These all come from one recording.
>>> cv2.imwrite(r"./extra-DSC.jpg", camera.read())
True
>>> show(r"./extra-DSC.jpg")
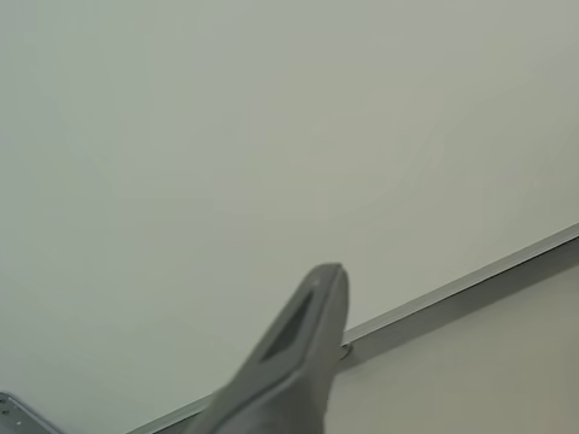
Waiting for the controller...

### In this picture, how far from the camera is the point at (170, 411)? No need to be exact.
About 0.92m.

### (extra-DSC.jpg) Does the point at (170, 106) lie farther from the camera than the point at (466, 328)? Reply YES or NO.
NO.

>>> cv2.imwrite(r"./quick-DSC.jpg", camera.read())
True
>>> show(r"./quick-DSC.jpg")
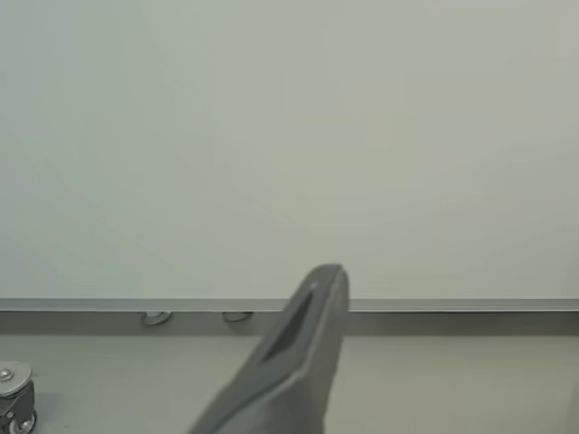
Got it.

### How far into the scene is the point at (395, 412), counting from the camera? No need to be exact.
About 0.66m.

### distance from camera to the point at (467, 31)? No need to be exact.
About 0.53m.

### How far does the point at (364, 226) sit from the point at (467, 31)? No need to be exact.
About 0.24m.

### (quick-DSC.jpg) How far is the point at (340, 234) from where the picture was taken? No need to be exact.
About 0.67m.

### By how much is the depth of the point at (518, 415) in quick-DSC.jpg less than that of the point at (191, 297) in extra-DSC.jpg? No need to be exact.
0.20m.

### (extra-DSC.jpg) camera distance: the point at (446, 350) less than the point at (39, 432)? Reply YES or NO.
YES.

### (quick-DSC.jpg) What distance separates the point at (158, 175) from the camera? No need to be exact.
About 0.68m.

